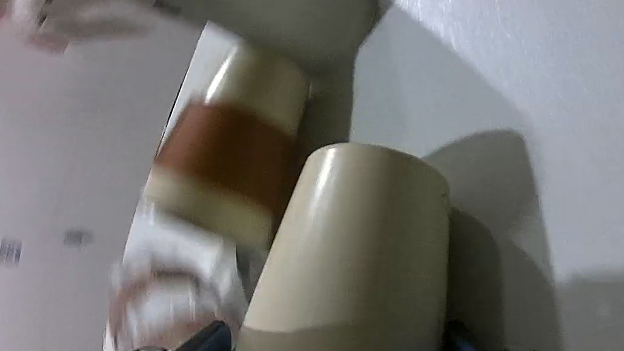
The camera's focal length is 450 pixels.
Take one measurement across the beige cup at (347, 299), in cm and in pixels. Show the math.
Physical span ≈ 5.4 cm
Opposite edges: (253, 291), (446, 309)
Span in the image = √((446 − 253)² + (309 − 291)²) = 194 px
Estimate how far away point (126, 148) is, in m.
0.97
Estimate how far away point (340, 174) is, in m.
0.13
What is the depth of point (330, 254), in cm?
11.5
